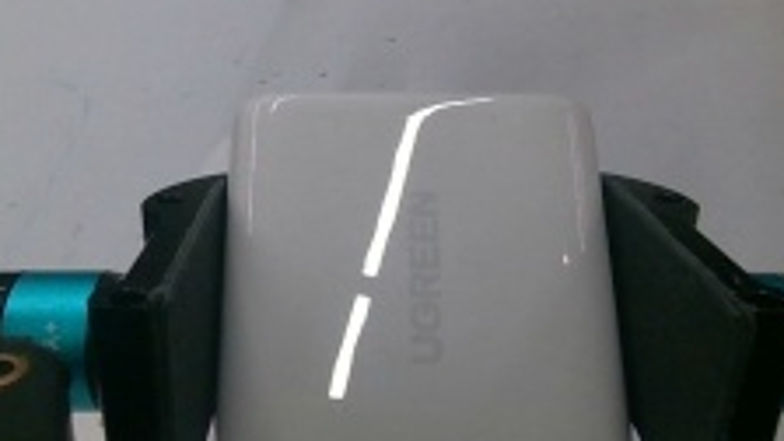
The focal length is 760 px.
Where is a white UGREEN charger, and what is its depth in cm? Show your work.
Pixel: (421, 362)
Edges: (225, 297), (610, 297)
Size in the image = 610 - 225 = 385 px
Real size ~ 4.0 cm
Depth = focal length * real size / size in the image = 760 * 4.0 / 385 = 7.9 cm
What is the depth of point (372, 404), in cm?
7.6
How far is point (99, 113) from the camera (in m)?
0.338
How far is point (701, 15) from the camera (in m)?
0.293
